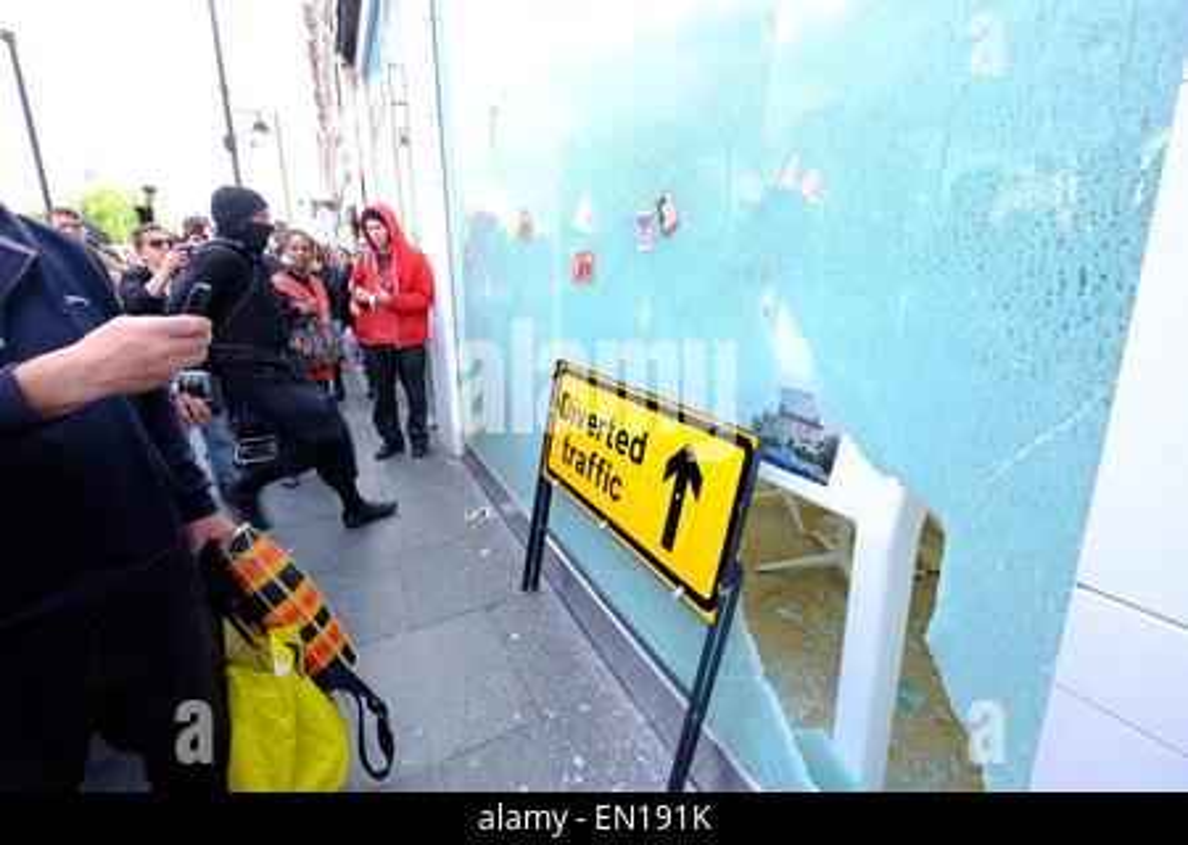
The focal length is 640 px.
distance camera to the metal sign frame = 1.53 metres.
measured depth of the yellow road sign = 1.79 metres.
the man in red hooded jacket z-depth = 3.92 metres.
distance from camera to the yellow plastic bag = 1.48 metres.
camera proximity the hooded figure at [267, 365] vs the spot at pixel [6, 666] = The spot at pixel [6, 666].
